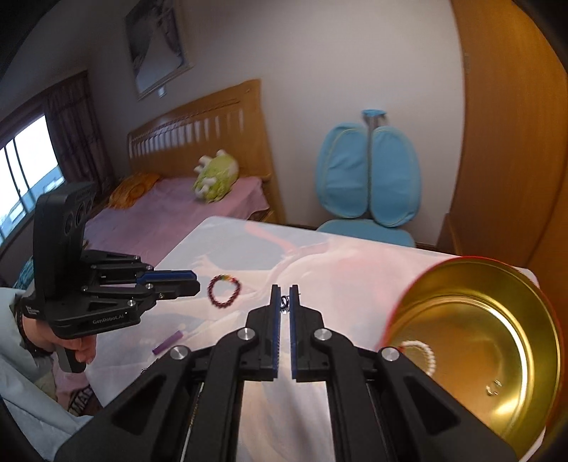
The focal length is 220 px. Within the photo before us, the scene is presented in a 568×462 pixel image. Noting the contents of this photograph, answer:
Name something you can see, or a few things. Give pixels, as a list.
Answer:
- red tin [515, 281]

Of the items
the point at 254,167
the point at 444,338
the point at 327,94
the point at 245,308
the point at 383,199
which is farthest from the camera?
the point at 254,167

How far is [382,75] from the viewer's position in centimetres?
74.4

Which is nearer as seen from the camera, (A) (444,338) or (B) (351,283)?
(A) (444,338)

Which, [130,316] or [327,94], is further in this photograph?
[327,94]

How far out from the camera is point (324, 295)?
0.306 meters

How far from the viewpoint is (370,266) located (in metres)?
0.332

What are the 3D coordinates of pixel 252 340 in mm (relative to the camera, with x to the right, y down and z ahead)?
(-13, 40, 76)

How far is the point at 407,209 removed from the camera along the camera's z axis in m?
0.761

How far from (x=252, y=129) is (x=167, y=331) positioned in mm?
1165

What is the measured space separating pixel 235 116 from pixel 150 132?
3.408ft

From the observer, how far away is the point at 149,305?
0.147 metres

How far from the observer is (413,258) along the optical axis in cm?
32.4

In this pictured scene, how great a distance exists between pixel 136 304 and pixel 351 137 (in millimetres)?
851

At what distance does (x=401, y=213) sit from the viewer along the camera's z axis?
78.8 cm

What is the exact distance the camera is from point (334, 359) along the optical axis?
0.066 meters

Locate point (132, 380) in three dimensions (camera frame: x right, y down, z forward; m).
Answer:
(-0.234, 0.220, 0.211)

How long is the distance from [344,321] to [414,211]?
2.213 ft
